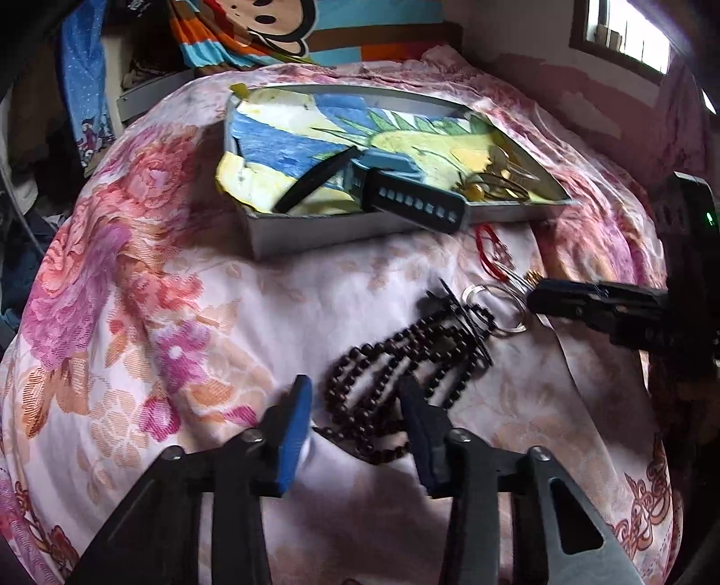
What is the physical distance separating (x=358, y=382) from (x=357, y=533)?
0.222ft

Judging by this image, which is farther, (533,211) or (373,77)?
(373,77)

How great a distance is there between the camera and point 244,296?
0.139 meters

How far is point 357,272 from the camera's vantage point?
0.161 m

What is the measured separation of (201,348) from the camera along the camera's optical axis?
0.334 ft

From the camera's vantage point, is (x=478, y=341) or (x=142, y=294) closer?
(x=142, y=294)

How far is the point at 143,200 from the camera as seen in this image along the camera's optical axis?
0.193 metres

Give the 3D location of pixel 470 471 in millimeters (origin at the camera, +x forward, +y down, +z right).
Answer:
(60, 42, 30)

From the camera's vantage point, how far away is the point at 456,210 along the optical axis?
4.00 inches

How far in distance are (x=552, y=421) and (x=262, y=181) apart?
217 mm

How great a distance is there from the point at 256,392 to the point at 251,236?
84mm

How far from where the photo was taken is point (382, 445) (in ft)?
0.335

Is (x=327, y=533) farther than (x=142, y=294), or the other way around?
(x=142, y=294)

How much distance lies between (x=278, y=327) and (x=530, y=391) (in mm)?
132

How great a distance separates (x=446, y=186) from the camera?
0.749 feet

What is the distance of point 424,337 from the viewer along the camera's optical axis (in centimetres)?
14.2

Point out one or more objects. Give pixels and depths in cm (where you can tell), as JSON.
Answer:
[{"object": "dark bead string", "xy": [405, 360]}, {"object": "monkey-print blanket", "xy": [269, 27]}, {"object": "watch strap", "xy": [418, 207], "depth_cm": 11.4}, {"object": "tray", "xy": [314, 229], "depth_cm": 14.8}]

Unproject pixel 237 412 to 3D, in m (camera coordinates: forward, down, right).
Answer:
(0.093, 0.037, -0.044)
